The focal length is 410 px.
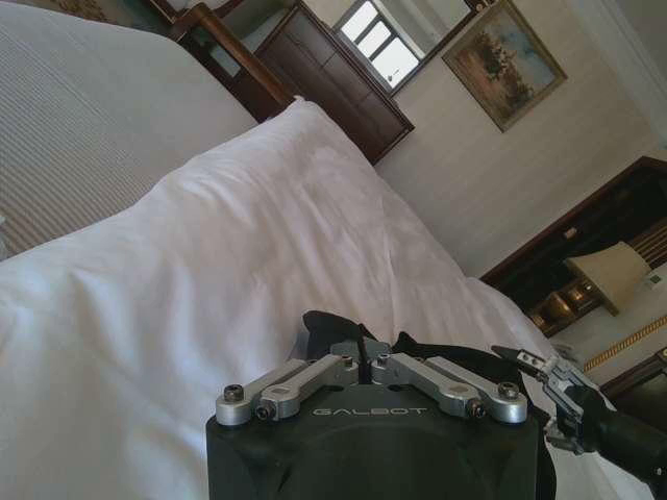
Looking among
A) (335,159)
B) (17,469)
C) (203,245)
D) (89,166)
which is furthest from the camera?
(335,159)

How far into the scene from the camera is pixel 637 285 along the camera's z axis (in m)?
2.521

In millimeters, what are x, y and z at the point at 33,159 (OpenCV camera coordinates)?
(-370, -118, 501)

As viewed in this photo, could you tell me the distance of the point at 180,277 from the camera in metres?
0.291

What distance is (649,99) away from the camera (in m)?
3.210

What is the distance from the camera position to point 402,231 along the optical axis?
105.8cm

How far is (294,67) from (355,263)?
8.516ft

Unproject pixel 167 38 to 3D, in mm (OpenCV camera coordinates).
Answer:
(-555, -719, 1349)

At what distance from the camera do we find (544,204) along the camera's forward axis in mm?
3581

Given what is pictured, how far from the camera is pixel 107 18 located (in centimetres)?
231.6

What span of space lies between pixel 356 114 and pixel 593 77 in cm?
190.9

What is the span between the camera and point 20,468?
16.1cm

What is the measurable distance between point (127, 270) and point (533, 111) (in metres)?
3.676

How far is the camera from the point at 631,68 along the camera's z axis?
3132 mm

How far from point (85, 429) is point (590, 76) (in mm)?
3932

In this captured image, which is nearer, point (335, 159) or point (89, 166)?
point (89, 166)

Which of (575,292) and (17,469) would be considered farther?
(575,292)

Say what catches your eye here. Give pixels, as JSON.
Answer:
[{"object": "shirt", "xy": [318, 324]}]
